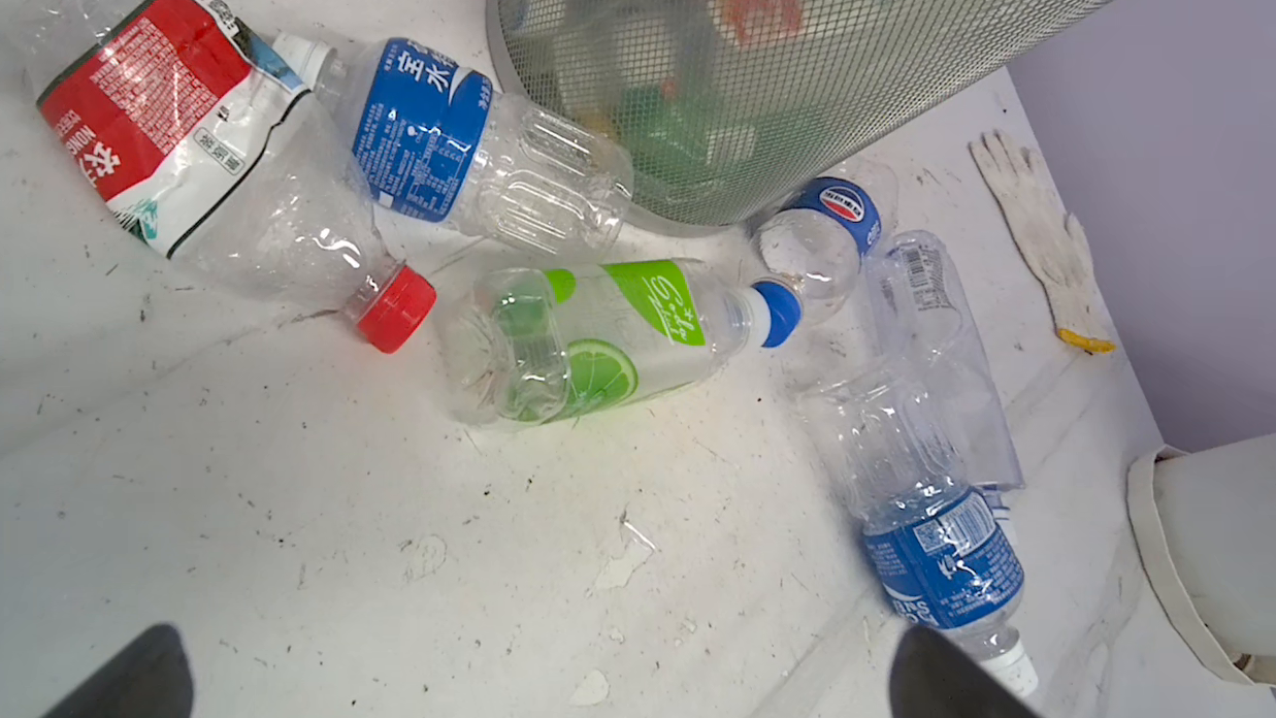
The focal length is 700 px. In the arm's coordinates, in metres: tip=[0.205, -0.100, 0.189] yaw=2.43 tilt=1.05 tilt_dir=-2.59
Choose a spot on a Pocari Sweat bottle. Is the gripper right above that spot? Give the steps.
Pocari Sweat bottle: at (472, 159)
Where the gripper would land: (283, 686)
Error right in the image ≈ 0.034 m
Error up in the image ≈ 0.178 m
Image right, in the arm's axes = (cos(yaw), sin(yaw)) = (cos(2.43), sin(2.43)) = (-0.757, 0.653)
Image up, in the arm's axes = (-sin(yaw), cos(yaw)) = (-0.653, -0.757)
Move = error right × image right + error up × image up = 0.034 × (-0.757, 0.653) + 0.178 × (-0.653, -0.757) = (-0.142, -0.113) m
New position = tip + move = (0.205, -0.100) + (-0.142, -0.113) = (0.063, -0.213) m
Length of the move = √((-0.142)² + (-0.113)²) = 0.181 m
Lined up (within 0.02 m)? 0.181 ≥ 0.02, so no
